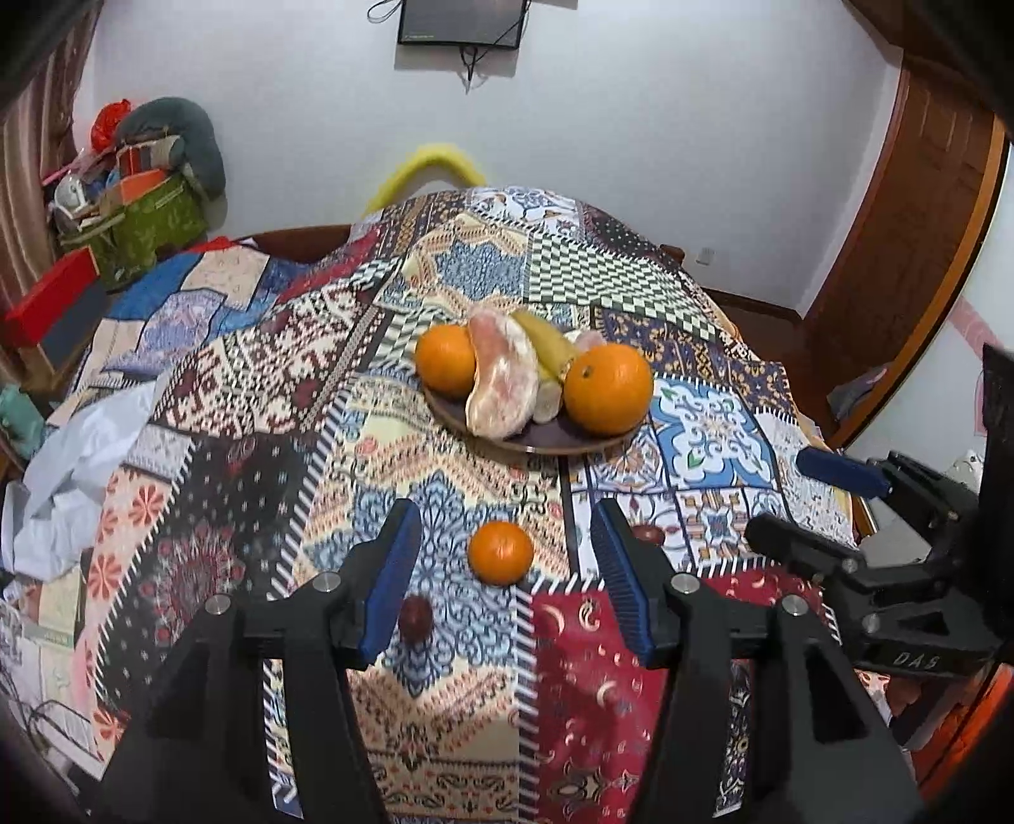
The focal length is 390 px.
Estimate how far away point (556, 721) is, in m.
0.150
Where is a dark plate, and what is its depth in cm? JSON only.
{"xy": [589, 442], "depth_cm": 27.6}
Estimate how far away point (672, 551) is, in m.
0.235
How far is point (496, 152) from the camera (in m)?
1.204
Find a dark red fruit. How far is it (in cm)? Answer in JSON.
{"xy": [416, 620], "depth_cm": 18.6}
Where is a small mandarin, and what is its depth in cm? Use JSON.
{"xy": [500, 551], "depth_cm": 20.1}
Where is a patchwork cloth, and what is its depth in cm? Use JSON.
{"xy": [266, 379], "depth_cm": 29.3}
